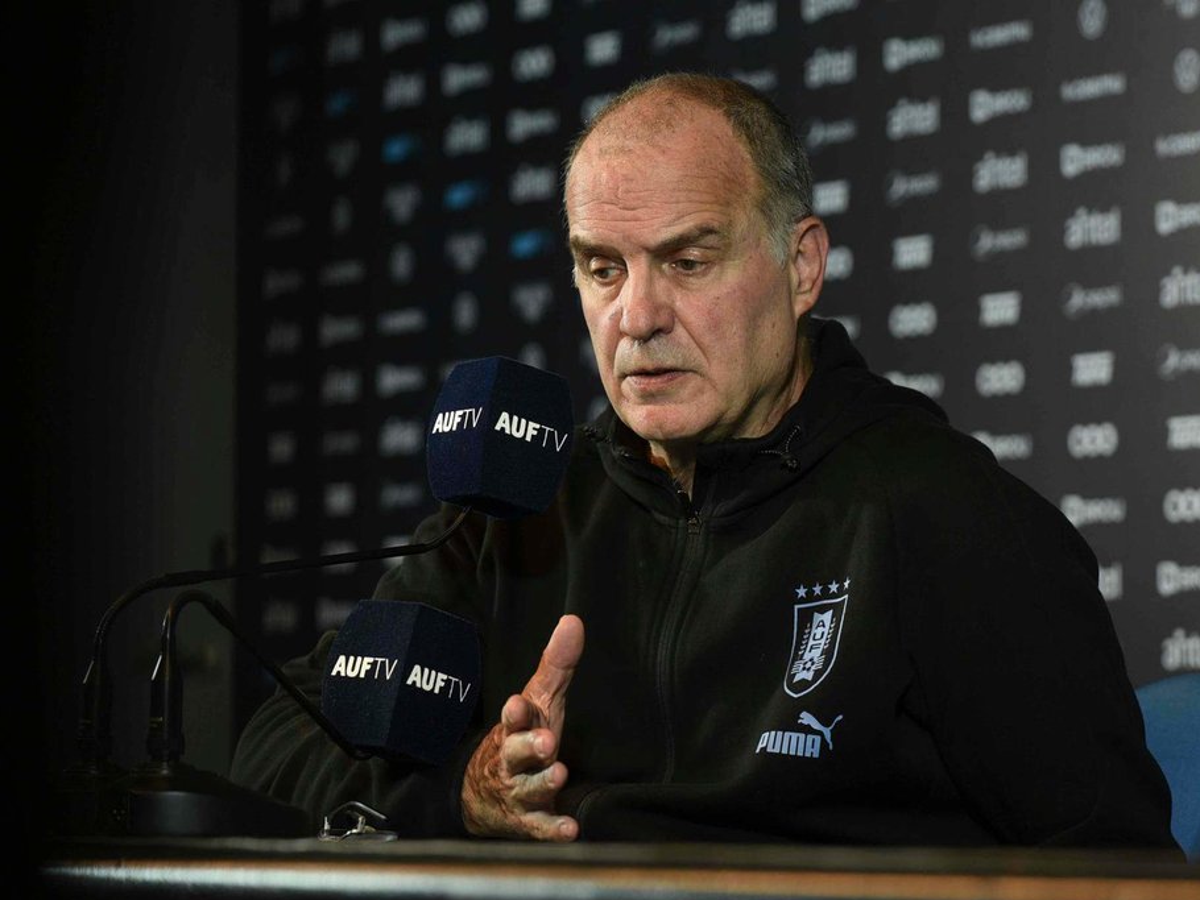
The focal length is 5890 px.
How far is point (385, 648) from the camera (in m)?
3.426
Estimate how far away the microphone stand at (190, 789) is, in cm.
315.1
